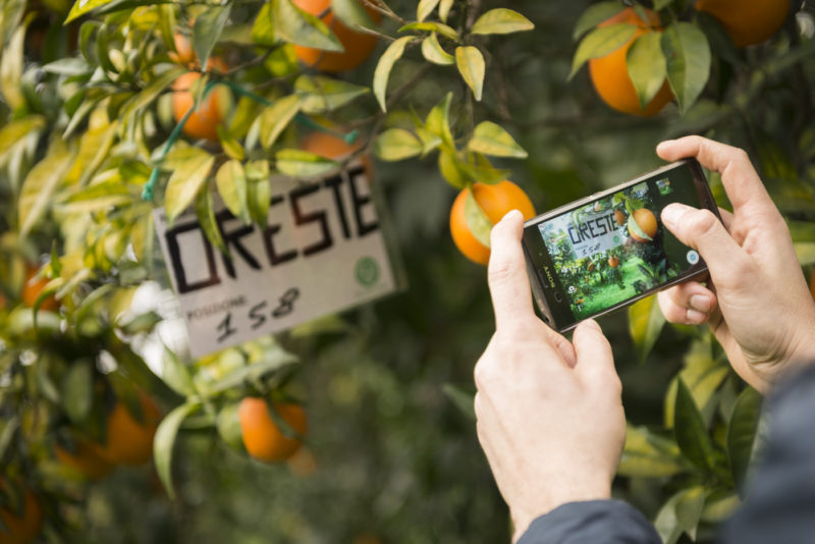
the ripe orange at pixel (618,70)_width	79 mm
the black smartphone at pixel (612,247) breadth	79 mm
real-world larger the green leaf at pixel (743,433)/the black smartphone at pixel (612,247)	the black smartphone
the yellow-green leaf at pixel (42,186) longest dimension	88 mm
the black smartphone at pixel (612,247) vs the yellow-green leaf at pixel (42,186) nearer camera	the black smartphone
